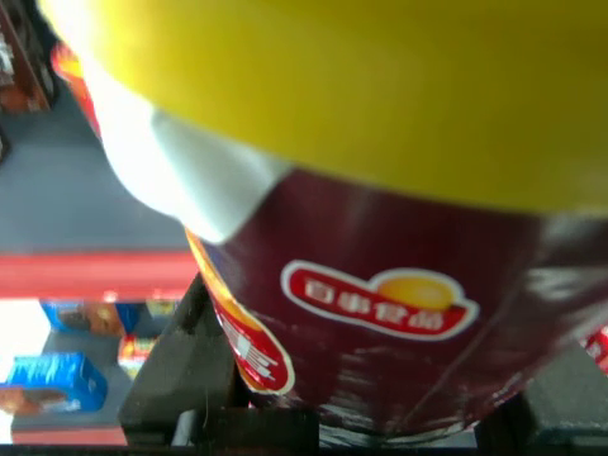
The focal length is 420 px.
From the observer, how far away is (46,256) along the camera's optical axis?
0.31 metres

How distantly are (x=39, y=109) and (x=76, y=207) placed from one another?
166 millimetres

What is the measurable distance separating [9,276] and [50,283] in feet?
0.10

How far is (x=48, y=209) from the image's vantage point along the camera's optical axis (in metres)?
0.34

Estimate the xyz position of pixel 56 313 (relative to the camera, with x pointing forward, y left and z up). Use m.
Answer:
(0.655, 0.389, -0.135)

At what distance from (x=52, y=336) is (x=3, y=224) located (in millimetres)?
412

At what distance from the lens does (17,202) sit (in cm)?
34.3

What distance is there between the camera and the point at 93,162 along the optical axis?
0.38m

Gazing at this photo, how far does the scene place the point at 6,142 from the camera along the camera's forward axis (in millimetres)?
383

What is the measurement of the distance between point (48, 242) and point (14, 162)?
11.3 centimetres

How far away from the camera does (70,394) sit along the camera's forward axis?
0.57m

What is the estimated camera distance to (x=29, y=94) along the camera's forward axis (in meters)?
0.42

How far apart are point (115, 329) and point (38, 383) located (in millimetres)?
136

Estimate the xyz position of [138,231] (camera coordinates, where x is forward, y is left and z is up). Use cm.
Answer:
(32.8, 12.9, -0.3)

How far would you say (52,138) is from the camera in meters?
0.40

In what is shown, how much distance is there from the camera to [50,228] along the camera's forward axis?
32.5cm

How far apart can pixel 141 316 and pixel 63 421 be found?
18.1cm

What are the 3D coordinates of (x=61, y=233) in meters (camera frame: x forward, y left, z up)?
(0.323, 0.187, -0.004)
